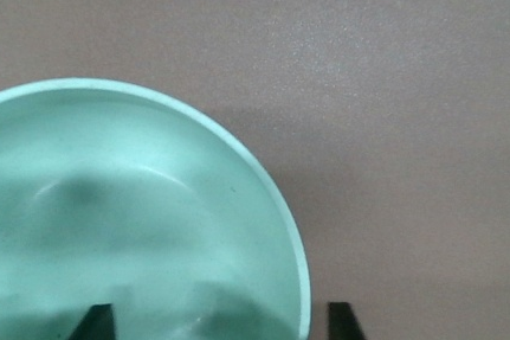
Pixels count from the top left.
Say the move that gets the fingers lined up with the green bowl near (72, 236). Give it in inches.
Answer: 2.3 left and 1.0 up
How far away along the pointing direction is the green bowl near (72, 236) from the gripper fingertips (inches)?
Answer: 0.6
